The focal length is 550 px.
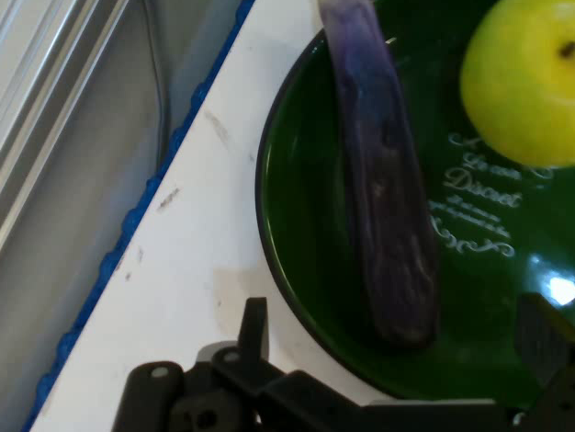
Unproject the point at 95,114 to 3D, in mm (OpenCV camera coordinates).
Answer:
(-198, -105, 580)

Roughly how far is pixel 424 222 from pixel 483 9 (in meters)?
0.121

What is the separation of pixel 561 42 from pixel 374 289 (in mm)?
133

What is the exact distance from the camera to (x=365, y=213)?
26.9cm

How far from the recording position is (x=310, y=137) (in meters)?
0.312

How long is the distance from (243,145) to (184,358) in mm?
134

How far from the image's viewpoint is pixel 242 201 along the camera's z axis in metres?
0.335

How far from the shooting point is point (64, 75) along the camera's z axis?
0.410m

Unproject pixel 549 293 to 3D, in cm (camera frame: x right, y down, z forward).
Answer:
(13.2, 3.9, 28.3)

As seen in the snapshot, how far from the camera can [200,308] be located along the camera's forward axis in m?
0.337

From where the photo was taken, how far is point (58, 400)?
1.172 feet

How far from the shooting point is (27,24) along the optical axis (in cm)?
39.2

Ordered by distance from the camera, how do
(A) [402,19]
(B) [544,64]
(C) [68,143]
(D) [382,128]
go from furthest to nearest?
(C) [68,143], (A) [402,19], (D) [382,128], (B) [544,64]

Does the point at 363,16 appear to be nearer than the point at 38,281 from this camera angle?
Yes

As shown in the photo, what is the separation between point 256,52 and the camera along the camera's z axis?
34.0cm

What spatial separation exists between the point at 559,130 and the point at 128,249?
0.252 m

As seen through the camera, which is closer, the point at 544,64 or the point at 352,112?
the point at 544,64

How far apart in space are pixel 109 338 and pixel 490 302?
227mm

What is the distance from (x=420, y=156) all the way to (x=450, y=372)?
114 mm

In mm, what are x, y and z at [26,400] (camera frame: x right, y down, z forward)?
(-343, 242, 737)

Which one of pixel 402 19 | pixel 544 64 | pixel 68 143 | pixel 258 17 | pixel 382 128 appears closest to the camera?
pixel 544 64

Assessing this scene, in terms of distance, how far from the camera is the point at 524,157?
0.252 meters

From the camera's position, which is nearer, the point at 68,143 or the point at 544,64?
the point at 544,64
